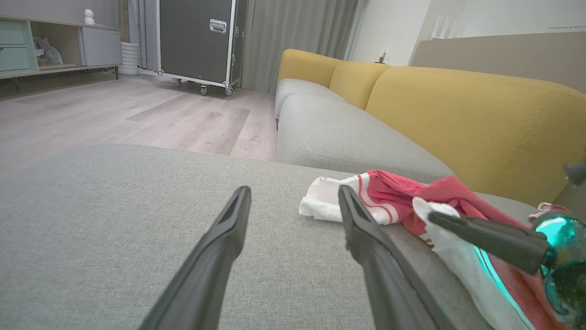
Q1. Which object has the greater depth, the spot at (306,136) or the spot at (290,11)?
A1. The spot at (290,11)

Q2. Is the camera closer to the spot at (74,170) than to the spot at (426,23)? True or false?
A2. True

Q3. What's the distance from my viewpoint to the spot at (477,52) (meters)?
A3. 1.130m

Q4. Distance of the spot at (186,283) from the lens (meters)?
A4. 0.062m

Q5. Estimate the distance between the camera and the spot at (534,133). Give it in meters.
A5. 0.593m

